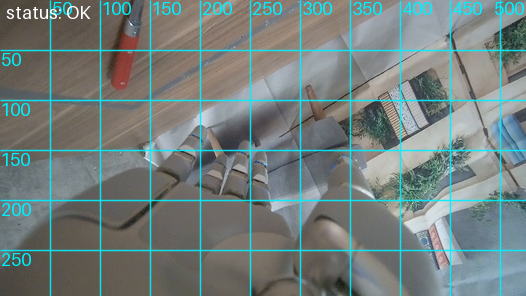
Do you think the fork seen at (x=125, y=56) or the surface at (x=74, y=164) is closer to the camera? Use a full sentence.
Of the fork seen at (x=125, y=56) and the surface at (x=74, y=164), the shallower in depth is the fork seen at (x=125, y=56).
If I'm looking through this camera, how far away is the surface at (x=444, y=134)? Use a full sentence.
The z-distance from the camera to the surface at (x=444, y=134) is 498 millimeters.
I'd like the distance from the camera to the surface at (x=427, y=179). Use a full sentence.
Measured from the camera, the surface at (x=427, y=179) is 506 millimeters away.
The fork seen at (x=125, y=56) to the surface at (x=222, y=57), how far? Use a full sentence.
Measured in 3D, the distance from the fork seen at (x=125, y=56) to the surface at (x=222, y=57) is 160 millimeters.
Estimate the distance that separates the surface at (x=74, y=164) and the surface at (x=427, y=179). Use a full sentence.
The surface at (x=74, y=164) and the surface at (x=427, y=179) sit about 888 millimeters from each other.
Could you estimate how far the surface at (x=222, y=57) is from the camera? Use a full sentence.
In camera coordinates, the surface at (x=222, y=57) has a depth of 323 millimeters.
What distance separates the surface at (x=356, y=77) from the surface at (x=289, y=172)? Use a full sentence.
The surface at (x=356, y=77) and the surface at (x=289, y=172) are 317 millimeters apart.
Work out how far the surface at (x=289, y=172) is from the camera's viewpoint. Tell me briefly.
The surface at (x=289, y=172) is at a depth of 585 millimeters.
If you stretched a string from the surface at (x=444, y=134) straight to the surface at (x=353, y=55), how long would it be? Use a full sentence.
The real-world distance between the surface at (x=444, y=134) and the surface at (x=353, y=55) is approximately 319 millimeters.
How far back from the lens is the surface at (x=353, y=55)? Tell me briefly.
The depth of the surface at (x=353, y=55) is 503 millimeters.
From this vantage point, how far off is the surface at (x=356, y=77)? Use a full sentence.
In this image, the depth of the surface at (x=356, y=77) is roughly 501 millimeters.
